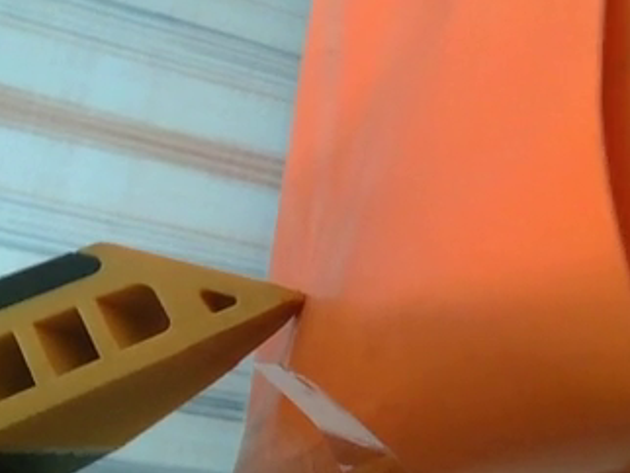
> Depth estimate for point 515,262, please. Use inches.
The camera sees point 515,262 at a depth of 2.4 inches.
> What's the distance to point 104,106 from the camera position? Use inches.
In this image, the depth of point 104,106 is roughly 28.5 inches.
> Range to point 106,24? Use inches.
The range from the camera to point 106,24 is 28.8 inches.
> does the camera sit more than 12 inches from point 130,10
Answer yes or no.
yes
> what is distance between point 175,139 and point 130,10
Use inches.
Going straight from point 175,139 to point 130,10 covers 4.9 inches.
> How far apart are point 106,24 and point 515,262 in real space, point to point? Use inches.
A string stretched from point 106,24 to point 515,262 would measure 28.6 inches.
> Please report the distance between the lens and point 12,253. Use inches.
From the lens, point 12,253 is about 27.3 inches away.
